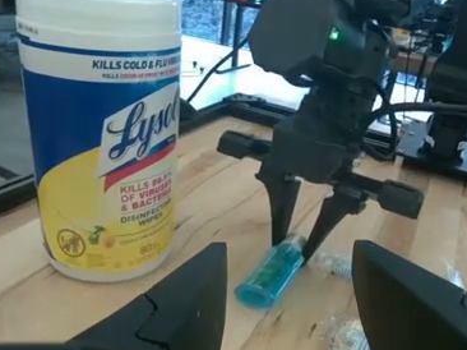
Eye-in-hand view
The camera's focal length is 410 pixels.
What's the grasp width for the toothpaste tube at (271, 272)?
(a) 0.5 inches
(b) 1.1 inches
b

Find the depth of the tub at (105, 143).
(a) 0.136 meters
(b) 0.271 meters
b

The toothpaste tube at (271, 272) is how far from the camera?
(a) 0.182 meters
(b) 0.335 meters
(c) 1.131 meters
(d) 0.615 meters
b

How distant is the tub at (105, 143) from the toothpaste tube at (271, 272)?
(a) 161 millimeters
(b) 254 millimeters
a

